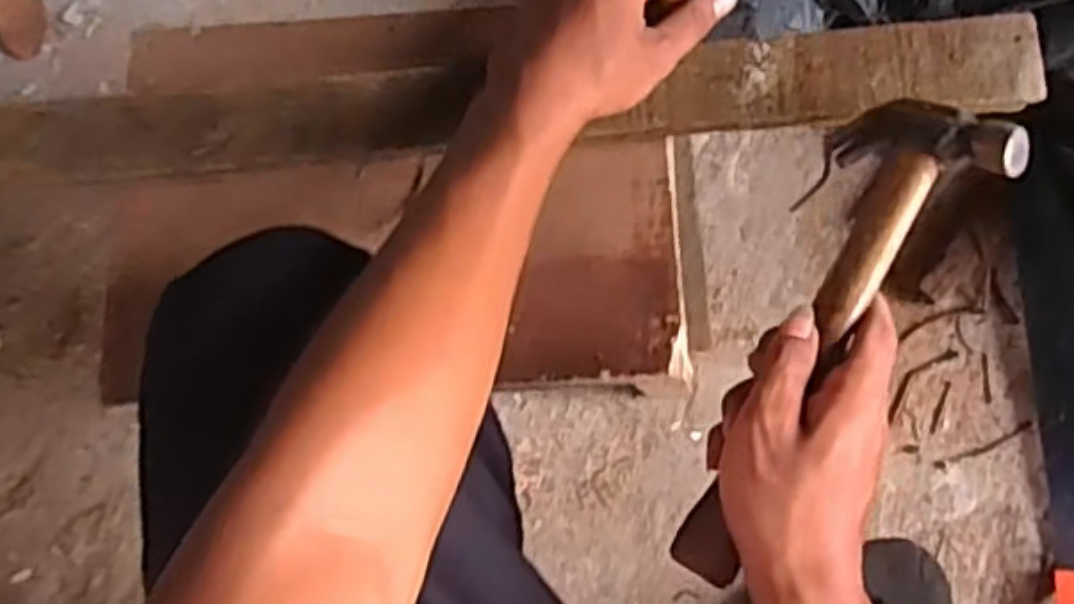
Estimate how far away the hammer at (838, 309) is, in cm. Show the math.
Edges: (996, 117), (676, 565)
Actual size across the line of sight ≈ 26.1 cm
Size in the image = √((996 - 676)² + (565 - 117)²) = 551 px
Focal length ≈ 990 px
Distance from the camera = focal length · actual size / size in the image = 990 · 26.1 / 551 = 46.9 cm
